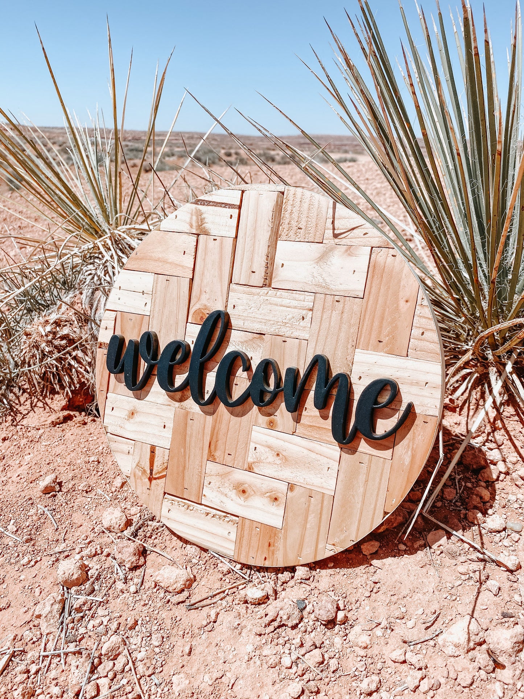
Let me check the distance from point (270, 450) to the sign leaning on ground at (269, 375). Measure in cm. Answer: About 8.9 cm, straight-line.
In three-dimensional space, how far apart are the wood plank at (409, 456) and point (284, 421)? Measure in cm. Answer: Close to 14.8 cm.
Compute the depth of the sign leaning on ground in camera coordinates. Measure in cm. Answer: Depth: 74.5 cm.
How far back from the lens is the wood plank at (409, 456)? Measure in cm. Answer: Its depth is about 68.3 cm.
